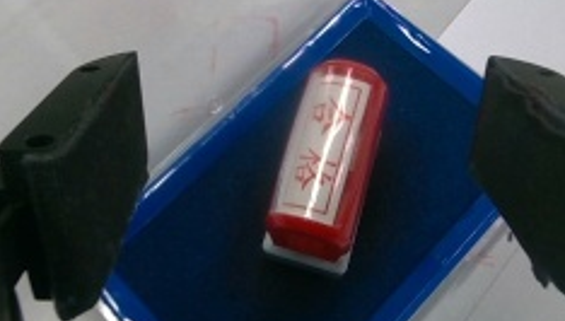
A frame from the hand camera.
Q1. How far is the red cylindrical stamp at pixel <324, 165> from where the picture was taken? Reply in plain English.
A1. Judging by eye, the red cylindrical stamp at pixel <324, 165> is 139mm from the camera.

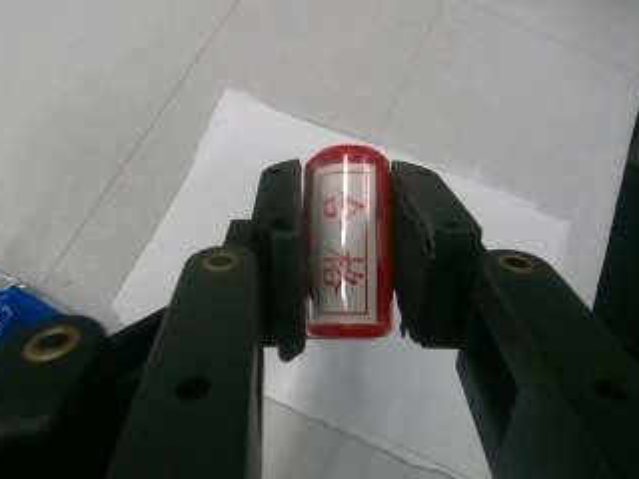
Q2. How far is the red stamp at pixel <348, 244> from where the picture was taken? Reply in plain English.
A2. Judging by eye, the red stamp at pixel <348, 244> is 104mm from the camera.

